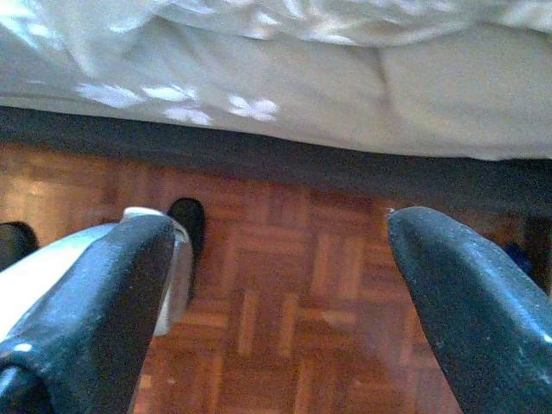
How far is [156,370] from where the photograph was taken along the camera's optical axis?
710 mm

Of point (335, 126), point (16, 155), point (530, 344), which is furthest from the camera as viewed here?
point (16, 155)

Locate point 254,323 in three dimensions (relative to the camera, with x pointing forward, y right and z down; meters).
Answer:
(0.711, -0.044, 0.246)

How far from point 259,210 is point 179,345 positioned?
318 millimetres

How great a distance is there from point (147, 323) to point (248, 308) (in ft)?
2.140

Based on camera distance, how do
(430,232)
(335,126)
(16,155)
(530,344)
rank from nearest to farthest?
(530,344)
(430,232)
(335,126)
(16,155)

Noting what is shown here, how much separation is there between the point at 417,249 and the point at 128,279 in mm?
67

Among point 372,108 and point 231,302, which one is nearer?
point 372,108

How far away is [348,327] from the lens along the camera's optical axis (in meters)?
0.722

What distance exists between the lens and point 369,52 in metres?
0.234

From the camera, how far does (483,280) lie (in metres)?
0.064

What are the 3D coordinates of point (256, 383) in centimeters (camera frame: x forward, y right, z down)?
(72.4, -4.1, 37.4)

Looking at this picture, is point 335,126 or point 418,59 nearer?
point 418,59

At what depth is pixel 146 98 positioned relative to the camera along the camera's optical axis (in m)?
0.289

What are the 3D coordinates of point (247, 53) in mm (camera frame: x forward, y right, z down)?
(238, -20, -101)

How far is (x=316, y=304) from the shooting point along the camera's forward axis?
28.12 inches

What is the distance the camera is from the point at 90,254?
71 millimetres

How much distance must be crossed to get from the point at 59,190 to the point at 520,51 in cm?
72.4

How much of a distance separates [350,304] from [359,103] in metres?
0.539

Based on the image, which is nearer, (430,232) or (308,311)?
(430,232)

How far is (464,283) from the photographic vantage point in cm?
6.8

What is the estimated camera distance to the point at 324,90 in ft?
0.853

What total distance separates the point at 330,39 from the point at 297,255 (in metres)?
0.523
